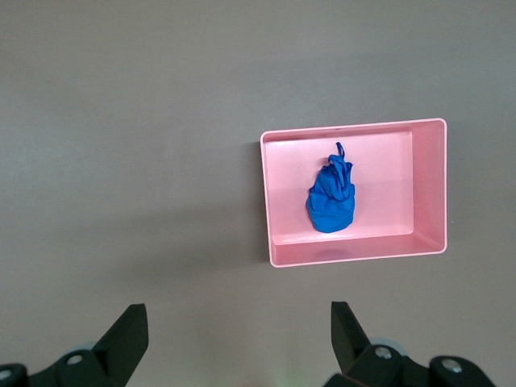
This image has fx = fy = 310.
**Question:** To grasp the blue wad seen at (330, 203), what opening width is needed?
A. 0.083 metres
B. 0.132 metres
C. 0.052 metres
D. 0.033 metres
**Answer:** A.

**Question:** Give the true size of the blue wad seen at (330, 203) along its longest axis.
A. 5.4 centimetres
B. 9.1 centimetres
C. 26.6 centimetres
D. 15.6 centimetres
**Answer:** D.

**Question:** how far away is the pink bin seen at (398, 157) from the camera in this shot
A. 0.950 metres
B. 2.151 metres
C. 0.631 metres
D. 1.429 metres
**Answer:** C.

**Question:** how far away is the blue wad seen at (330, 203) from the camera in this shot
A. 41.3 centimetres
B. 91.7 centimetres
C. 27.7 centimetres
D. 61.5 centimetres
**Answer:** D.

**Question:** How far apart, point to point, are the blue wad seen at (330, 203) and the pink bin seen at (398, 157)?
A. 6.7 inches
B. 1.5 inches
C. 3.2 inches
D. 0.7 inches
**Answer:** A.

